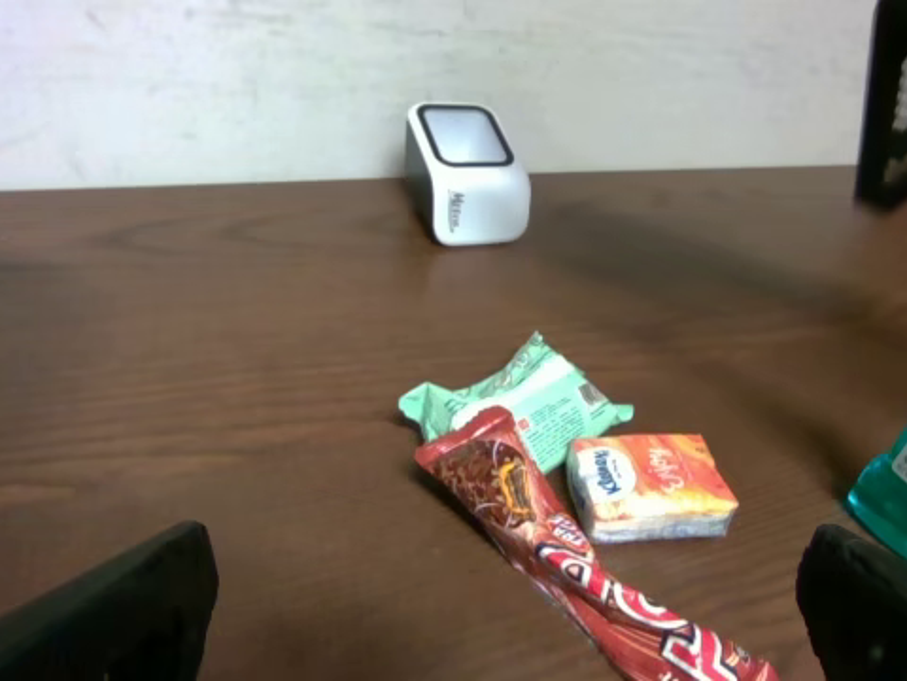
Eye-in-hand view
The fingertips would come level with the pale green packet at pixel (x=560, y=407) after a forward move of 212 millimeters.
Along the gripper's own axes, the red packet at pixel (x=656, y=646) is offset from the fingertips by 61 millimeters right, 142 millimeters down and 93 millimeters forward.
The sideways correction needed to align the end effector with the small orange box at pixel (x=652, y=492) is 72 millimeters right.
Looking through the camera, the small orange box is about 295 millimeters away.
With the gripper as reference, the pale green packet at pixel (x=560, y=407) sits to the right.
